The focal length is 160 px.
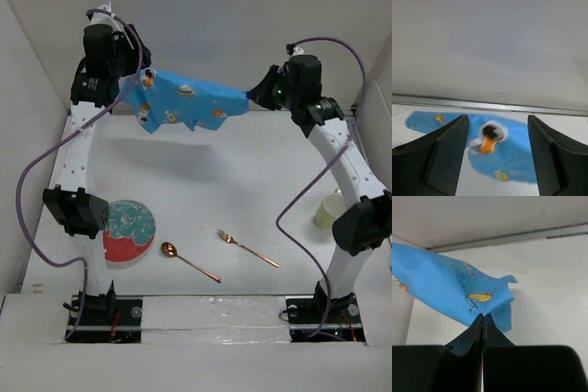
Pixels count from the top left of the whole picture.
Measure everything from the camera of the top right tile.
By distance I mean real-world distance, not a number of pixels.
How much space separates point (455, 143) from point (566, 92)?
0.566m

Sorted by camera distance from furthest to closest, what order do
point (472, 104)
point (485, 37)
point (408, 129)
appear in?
point (472, 104), point (408, 129), point (485, 37)

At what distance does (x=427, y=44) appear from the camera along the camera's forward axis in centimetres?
33.8

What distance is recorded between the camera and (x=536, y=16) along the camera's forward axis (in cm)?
28.7

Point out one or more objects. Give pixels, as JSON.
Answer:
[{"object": "mat", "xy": [510, 153]}]

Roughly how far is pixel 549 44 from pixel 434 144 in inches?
13.55

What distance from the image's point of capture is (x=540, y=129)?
10.2 cm

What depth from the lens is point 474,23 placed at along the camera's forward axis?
297mm

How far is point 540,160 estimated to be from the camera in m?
0.101

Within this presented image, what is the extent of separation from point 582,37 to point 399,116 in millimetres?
526

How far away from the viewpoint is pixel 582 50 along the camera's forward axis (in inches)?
14.78

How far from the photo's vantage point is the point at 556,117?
0.677 meters

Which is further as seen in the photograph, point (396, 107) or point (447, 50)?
point (396, 107)

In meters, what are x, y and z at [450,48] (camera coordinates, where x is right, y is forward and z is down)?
(-0.085, 0.351, -0.106)

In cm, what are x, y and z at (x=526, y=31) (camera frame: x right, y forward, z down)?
(7.5, 31.8, -13.4)

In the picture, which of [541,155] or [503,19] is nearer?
[541,155]

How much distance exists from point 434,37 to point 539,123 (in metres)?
0.287

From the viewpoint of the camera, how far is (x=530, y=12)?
11.01 inches
